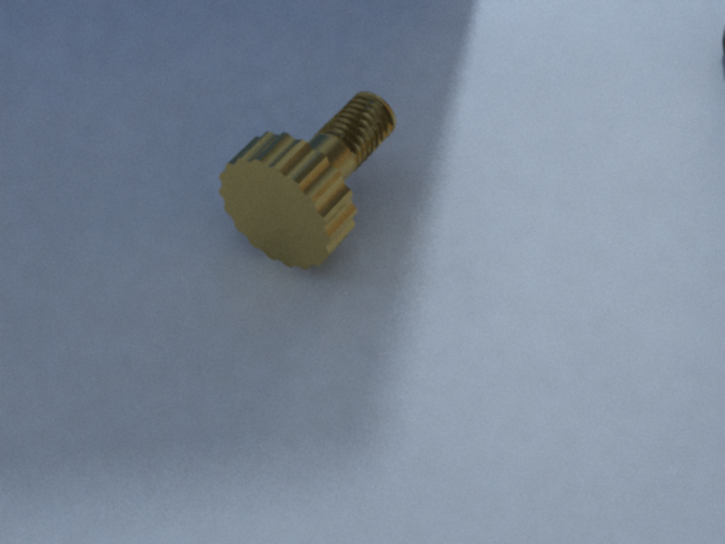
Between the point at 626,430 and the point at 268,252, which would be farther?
the point at 268,252

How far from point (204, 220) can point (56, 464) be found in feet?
0.310

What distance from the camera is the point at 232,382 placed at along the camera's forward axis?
0.449 meters

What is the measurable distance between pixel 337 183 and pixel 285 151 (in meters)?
0.017

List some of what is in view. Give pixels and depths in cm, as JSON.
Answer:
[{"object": "bolt", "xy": [304, 183], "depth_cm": 45.2}]

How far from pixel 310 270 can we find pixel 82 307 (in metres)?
0.065

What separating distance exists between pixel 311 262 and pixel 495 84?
10.1 centimetres

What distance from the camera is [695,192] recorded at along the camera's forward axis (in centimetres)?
49.6

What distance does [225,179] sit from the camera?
18.44 inches

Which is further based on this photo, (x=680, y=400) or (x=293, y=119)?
(x=293, y=119)

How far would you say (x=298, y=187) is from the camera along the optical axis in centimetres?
45.1

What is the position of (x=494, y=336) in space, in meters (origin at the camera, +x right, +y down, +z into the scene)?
(0.036, 0.018, 0.459)

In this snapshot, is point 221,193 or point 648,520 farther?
point 221,193

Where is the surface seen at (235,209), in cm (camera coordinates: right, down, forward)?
(-3.6, -1.8, 47.5)

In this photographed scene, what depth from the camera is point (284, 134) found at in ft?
1.512

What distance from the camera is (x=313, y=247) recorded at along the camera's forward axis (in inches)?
18.31

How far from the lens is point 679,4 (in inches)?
21.97

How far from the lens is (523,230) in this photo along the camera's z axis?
0.487m
